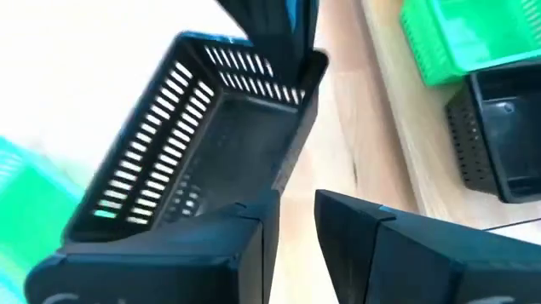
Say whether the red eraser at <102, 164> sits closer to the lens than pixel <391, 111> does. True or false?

The camera can't see the red eraser from here.

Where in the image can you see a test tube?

I can't answer that: there isn't a test tube in the photo.

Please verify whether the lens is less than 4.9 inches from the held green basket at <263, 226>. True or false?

I can't see the held green basket here.

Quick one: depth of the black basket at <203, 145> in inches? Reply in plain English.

8.9 inches or so.

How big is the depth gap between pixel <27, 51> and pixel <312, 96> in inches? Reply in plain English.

By about 5.9 inches.

